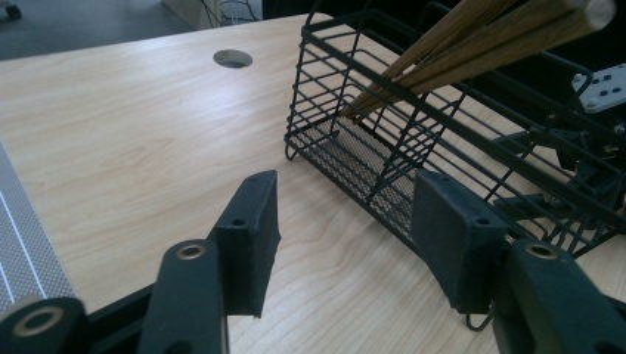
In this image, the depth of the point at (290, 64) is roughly 42.9cm.
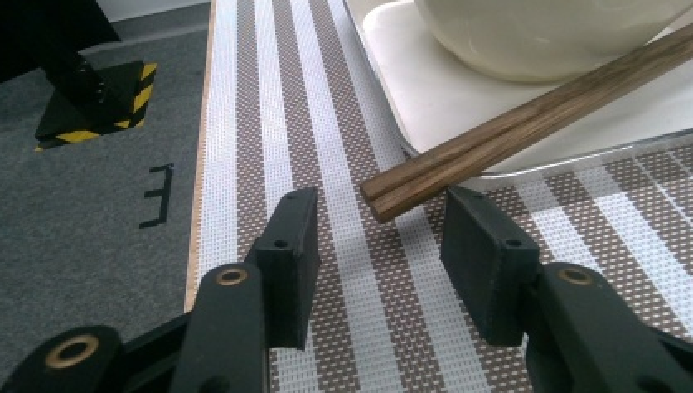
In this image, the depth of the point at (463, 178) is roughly 9.8cm.
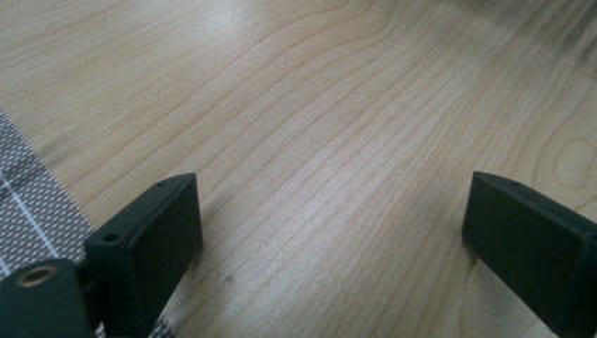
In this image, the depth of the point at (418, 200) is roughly 10.6cm.
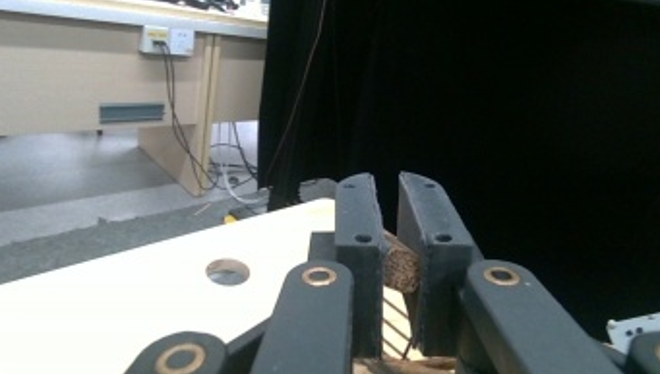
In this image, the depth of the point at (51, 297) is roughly 38.8cm.
